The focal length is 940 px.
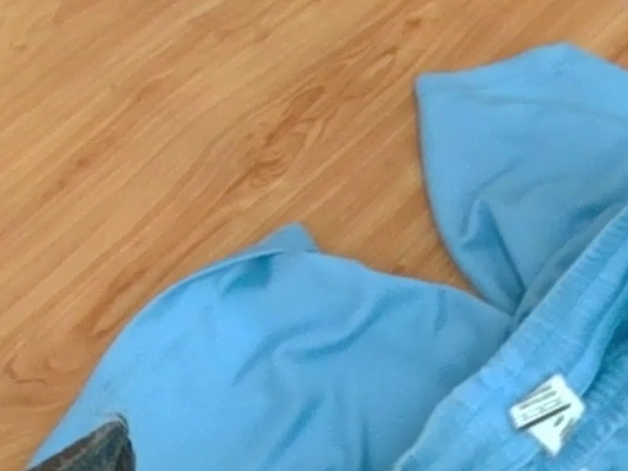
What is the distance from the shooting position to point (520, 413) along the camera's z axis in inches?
16.49

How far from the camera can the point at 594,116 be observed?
56.4 cm

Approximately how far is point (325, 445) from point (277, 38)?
27.2cm

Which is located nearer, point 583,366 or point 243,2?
point 583,366

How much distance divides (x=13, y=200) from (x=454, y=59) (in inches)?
10.99

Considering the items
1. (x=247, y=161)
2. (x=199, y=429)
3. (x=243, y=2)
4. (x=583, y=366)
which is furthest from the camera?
(x=243, y=2)

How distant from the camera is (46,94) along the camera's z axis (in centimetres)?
58.7

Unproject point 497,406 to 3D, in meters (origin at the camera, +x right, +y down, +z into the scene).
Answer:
(0.085, 0.079, 0.423)

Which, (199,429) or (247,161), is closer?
(199,429)

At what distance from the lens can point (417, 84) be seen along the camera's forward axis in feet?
1.91

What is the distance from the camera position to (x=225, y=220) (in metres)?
0.54

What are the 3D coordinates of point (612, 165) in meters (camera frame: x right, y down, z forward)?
(0.174, -0.040, 0.537)

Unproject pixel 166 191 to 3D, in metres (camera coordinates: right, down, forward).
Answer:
(-0.083, -0.024, 0.551)

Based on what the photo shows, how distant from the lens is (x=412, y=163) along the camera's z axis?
561mm

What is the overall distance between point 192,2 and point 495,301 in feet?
0.93

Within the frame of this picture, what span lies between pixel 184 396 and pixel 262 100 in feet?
0.65

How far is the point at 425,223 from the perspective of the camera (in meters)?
0.54

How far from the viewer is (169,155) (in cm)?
56.5

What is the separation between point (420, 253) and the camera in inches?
20.86

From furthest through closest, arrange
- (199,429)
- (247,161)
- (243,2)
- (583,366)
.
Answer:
(243,2) > (247,161) > (199,429) > (583,366)

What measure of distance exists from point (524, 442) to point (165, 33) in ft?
1.14

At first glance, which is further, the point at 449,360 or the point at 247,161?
the point at 247,161
